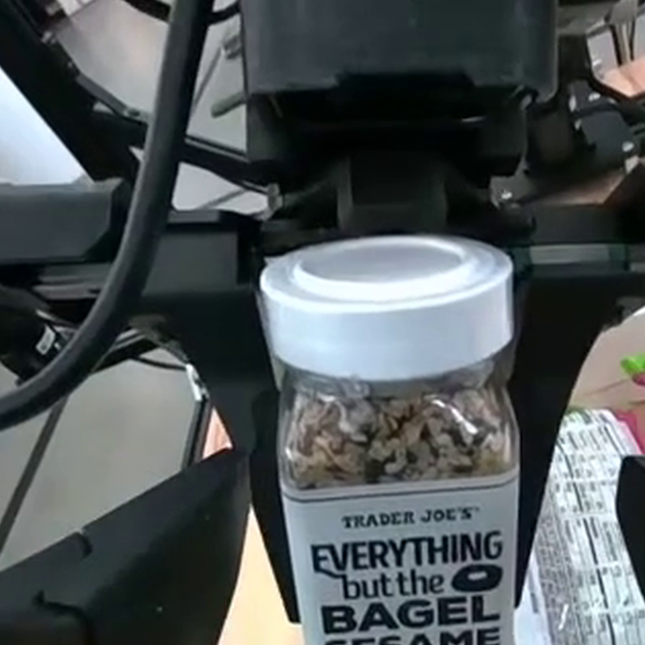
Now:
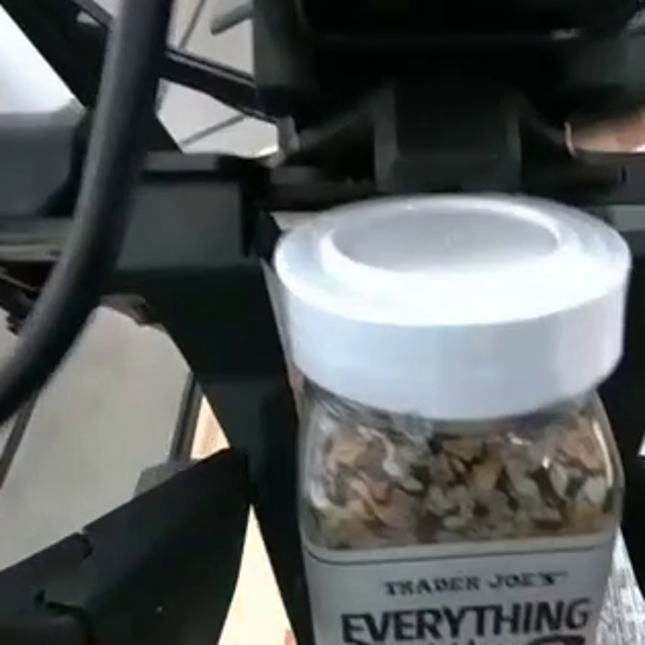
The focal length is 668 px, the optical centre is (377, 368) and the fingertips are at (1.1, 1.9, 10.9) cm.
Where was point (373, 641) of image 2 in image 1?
[336, 570]
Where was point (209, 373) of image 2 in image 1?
[214, 378]
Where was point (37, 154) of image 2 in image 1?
[86, 212]
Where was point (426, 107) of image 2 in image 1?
[376, 173]
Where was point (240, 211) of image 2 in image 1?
[237, 252]
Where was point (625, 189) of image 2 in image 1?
[537, 233]
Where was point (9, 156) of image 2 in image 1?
[64, 214]
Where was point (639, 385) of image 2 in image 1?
[549, 381]
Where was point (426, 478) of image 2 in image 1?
[370, 433]
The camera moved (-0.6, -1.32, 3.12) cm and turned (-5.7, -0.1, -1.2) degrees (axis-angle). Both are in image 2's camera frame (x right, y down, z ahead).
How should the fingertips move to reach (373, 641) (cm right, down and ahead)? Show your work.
In image 1: (336, 570)
Lens distortion: small
With the camera's turn undone = (336, 570) rotated by (5.7, 0.1, 1.2) degrees = (335, 498)
Shift in y = 498 - 641 = -143 px
Pixels from centre = 498 - 368 = 130 px
Depth = (focal length × move down - pixels from centre × move ahead) / shift = (668 × (-1.32) - 130 × 3.12) / (-143) = (-881.76 - 405.6) / (-143) = -1287.36 / (-143) = 9.0 cm
Right of the camera = (x - centre x) × depth / focal length = (373 - 377) × 9.0 / 668 = -0.1 cm
Down from the camera = (y - centre y) × depth / focal length = (641 - 368) × 9.0 / 668 = 3.7 cm
Offset = (right, down, depth) - fingertips = (-0.1, 3.7, 9.0) - (1.1, 1.9, 10.9) = (-1.2, 1.8, -1.9) cm
Between the fingers? maybe
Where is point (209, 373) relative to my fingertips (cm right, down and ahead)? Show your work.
In image 1: (214, 378)
Lens distortion: small
With the camera's turn undone = (214, 378) rotated by (5.7, 0.1, 1.2) degrees = (215, 308)
Shift in y = 308 - 373 = -65 px
Pixels from centre = 308 - 368 = -60 px
Depth = (focal length × move down - pixels from centre × move ahead) / shift = (668 × (-1.32) - (-60) × 3.12) / (-65) = (-881.76 - (-187.2)) / (-65) = -694.56 / (-65) = 10.7 cm
Right of the camera = (x - centre x) × depth / focal length = (209 - 377) × 10.7 / 668 = -2.7 cm
Down from the camera = (y - centre y) × depth / focal length = (373 - 368) × 10.7 / 668 = 0.1 cm
Offset = (right, down, depth) - fingertips = (-2.7, 0.1, 10.7) - (1.1, 1.9, 10.9) = (-3.8, -1.8, -0.2) cm
Between the fingers? maybe
